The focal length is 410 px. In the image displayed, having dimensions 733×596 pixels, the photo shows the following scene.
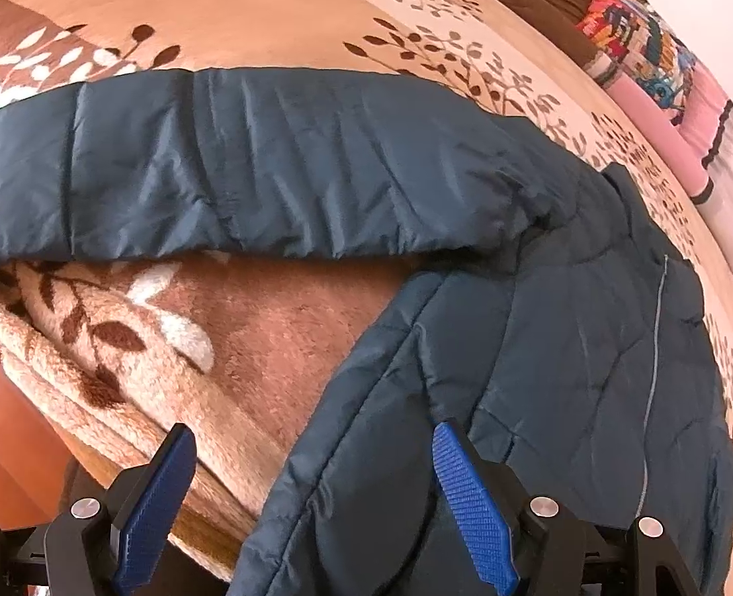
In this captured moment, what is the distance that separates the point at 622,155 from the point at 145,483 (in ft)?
2.503

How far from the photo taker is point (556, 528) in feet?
0.216

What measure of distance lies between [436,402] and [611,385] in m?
0.174

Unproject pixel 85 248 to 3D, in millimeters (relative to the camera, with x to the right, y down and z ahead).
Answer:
(-136, -27, 162)

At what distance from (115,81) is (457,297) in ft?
0.828

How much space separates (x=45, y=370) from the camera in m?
0.147

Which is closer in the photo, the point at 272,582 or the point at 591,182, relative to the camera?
the point at 272,582

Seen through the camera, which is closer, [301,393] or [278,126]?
[301,393]

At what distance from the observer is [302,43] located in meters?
0.310

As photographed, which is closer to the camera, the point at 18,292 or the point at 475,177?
the point at 18,292

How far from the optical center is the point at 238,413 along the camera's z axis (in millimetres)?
179

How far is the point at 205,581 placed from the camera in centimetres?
14.9

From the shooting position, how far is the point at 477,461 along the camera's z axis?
93 mm

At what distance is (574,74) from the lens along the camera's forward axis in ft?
2.193

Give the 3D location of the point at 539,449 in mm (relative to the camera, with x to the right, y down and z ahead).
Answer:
(100, 82, 201)

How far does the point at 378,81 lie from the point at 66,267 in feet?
0.822

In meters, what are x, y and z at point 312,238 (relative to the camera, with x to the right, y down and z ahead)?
(-0.028, -0.031, 0.208)

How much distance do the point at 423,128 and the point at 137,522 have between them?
263 mm

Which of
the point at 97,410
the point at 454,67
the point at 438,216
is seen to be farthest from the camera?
the point at 454,67

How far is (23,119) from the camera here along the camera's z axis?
16.1 cm

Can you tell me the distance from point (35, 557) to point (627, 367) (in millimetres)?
392

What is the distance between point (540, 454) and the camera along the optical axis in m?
0.200

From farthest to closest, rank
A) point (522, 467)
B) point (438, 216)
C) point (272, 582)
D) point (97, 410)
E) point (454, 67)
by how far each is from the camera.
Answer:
point (454, 67)
point (438, 216)
point (522, 467)
point (97, 410)
point (272, 582)
